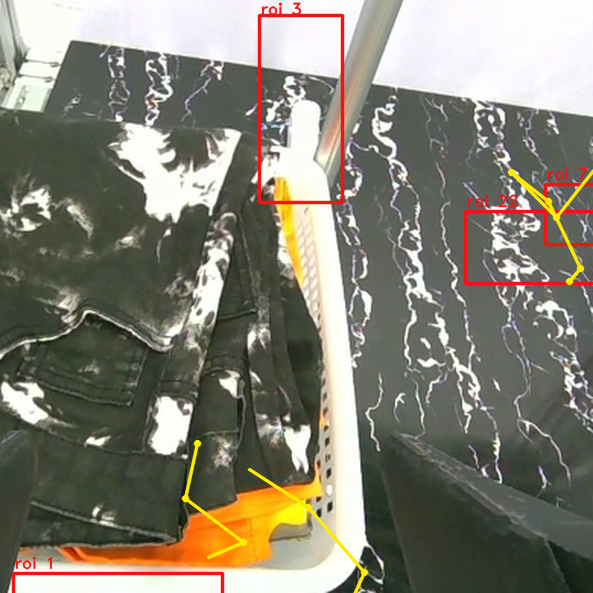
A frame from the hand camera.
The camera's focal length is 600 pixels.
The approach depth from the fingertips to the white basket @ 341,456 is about 4.2 inches.
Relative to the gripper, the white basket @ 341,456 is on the right.
